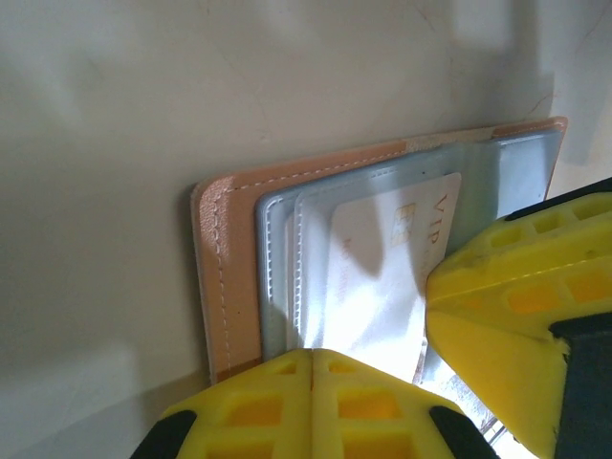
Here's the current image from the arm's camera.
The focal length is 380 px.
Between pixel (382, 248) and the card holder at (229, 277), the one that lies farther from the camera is pixel (382, 248).
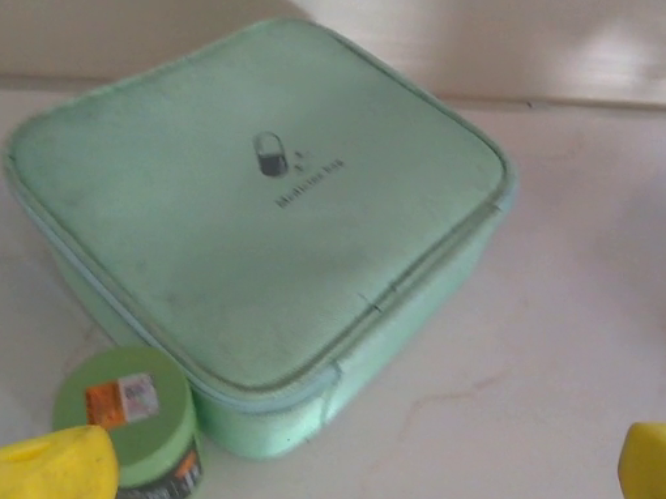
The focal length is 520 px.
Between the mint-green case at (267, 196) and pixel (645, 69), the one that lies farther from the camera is pixel (645, 69).
